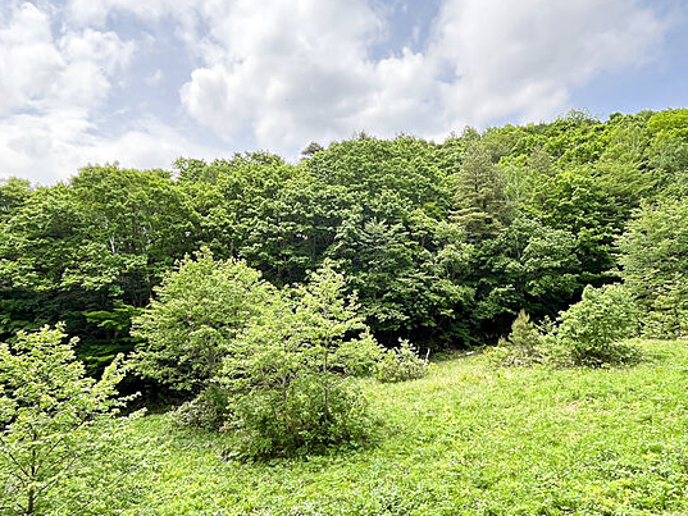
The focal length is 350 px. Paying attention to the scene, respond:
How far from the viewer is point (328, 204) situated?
2227cm

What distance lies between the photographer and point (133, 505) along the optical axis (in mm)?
4310

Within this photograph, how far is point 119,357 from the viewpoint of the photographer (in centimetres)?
529

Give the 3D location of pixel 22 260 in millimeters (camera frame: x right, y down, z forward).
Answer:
(-15418, 119, 17236)

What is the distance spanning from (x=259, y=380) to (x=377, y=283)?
1227 cm

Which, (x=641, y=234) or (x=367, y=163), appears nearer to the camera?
(x=641, y=234)

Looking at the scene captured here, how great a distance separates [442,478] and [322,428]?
2.91 m

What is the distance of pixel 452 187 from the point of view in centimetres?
2721

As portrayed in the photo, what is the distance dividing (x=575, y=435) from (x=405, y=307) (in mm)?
13868

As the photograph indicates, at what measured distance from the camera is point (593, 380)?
27.4ft

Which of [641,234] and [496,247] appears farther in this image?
[496,247]

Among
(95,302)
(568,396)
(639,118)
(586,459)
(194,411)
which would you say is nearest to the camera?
(586,459)

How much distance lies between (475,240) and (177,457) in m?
20.4

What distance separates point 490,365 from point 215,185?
73.4 feet

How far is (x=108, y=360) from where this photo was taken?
16845 mm

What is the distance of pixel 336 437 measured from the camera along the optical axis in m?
7.60

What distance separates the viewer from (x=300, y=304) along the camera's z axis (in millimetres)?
7981

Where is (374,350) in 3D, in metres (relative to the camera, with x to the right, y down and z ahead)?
(0.69, 2.04, 7.74)

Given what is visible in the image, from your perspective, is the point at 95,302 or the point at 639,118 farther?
the point at 639,118

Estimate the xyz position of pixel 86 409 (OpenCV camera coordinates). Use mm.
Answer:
(-3223, 1895, 4468)

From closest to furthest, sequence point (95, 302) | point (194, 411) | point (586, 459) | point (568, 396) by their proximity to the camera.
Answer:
point (586, 459) < point (568, 396) < point (194, 411) < point (95, 302)

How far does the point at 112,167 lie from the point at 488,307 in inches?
949

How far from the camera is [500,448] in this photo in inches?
246
